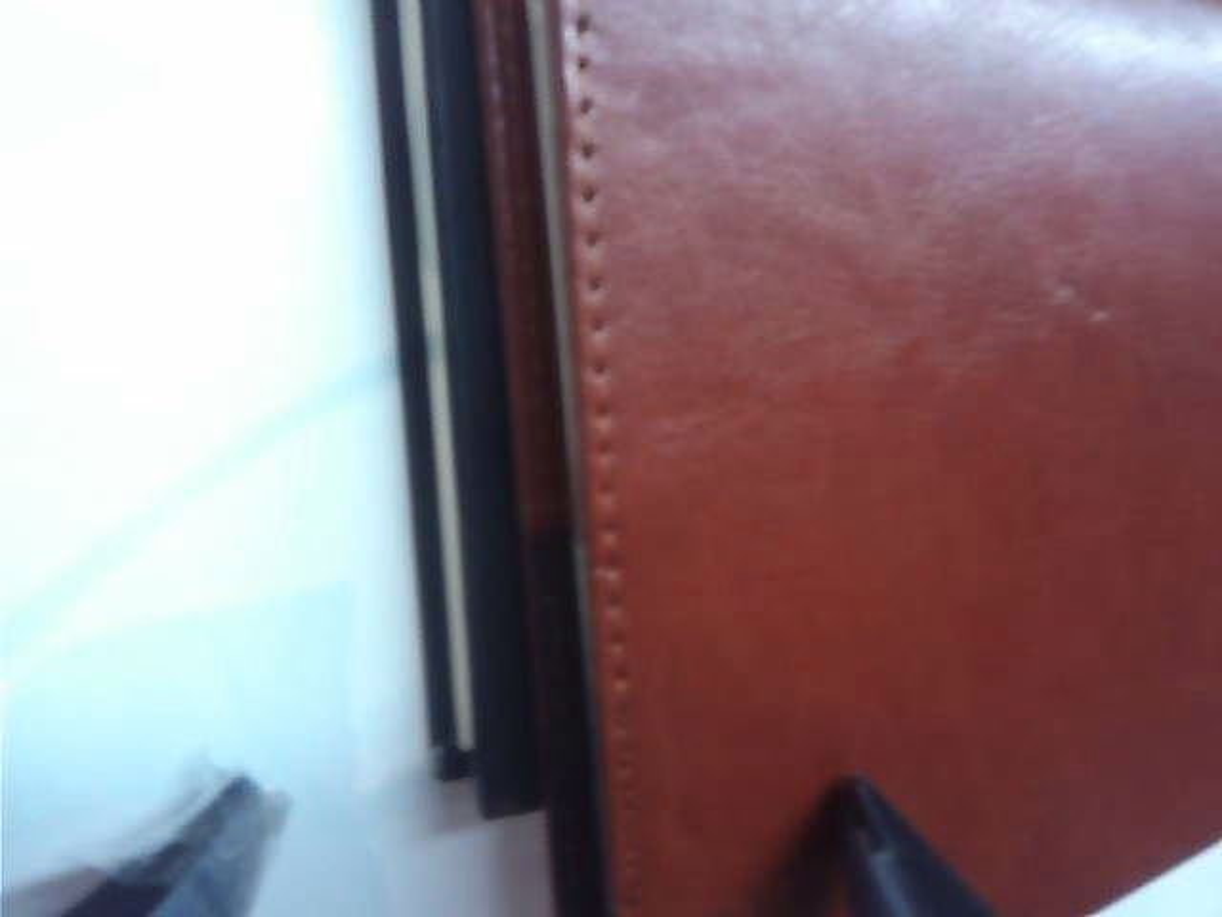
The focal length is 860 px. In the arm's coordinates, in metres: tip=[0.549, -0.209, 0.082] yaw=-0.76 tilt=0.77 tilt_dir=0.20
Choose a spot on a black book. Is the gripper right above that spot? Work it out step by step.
Black book: at (493, 574)
Spot straight below the gripper: (506, 783)
Offset right in the image ≈ -0.004 m
Offset up in the image ≈ 0.026 m
Image right, in the arm's axes = (cos(yaw), sin(yaw)) = (cos(-0.76), sin(-0.76)) = (0.725, -0.689)
Image up, in the arm's axes = (-sin(yaw), cos(yaw)) = (0.689, 0.725)
Move = offset right · image right + offset up · image up = -0.004 · (0.725, -0.689) + 0.026 · (0.689, 0.725) = (0.015, 0.022) m
Target = tip + move = (0.549, -0.209) + (0.015, 0.022) = (0.564, -0.187) m
Distance to move = √(0.015² + 0.022²) = 0.027 m
Lined up (within 0.02 m)? 0.027 ≥ 0.02, so no
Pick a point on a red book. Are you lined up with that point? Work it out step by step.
Red book: at (896, 423)
Spot straight below the gripper: (506, 783)
Offset right in the image ≈ 0.037 m
Offset up in the image ≈ 0.045 m
Image right, in the arm's axes = (cos(yaw), sin(yaw)) = (cos(-0.76), sin(-0.76)) = (0.725, -0.689)
Image up, in the arm's axes = (-sin(yaw), cos(yaw)) = (0.689, 0.725)
Move = offset right · image right + offset up · image up = 0.037 · (0.725, -0.689) + 0.045 · (0.689, 0.725) = (0.058, 0.007) m
Target = tip + move = (0.549, -0.209) + (0.058, 0.007) = (0.607, -0.202) m
Distance to move = √(0.058² + 0.007²) = 0.058 m
Lined up (within 0.02 m)? 0.058 ≥ 0.02, so no
